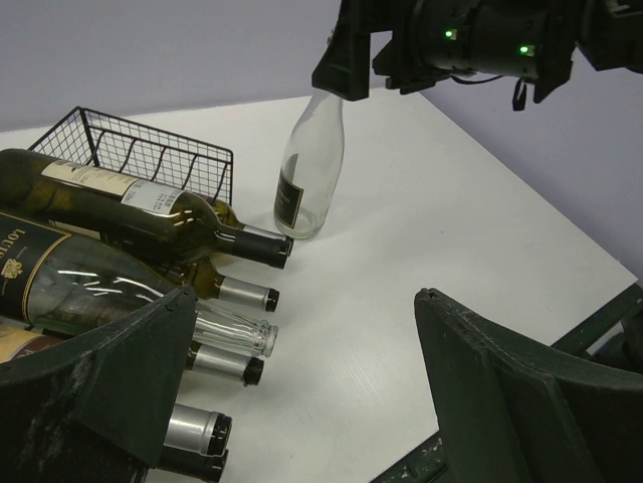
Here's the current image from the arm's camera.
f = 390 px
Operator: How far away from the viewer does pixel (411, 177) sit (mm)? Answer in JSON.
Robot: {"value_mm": 789}
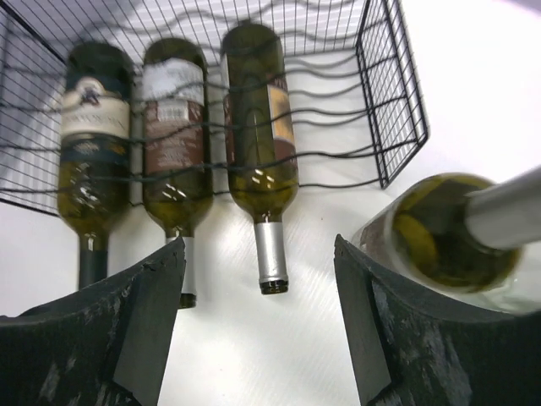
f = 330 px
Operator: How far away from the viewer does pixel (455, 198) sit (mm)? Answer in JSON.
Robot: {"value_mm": 174}
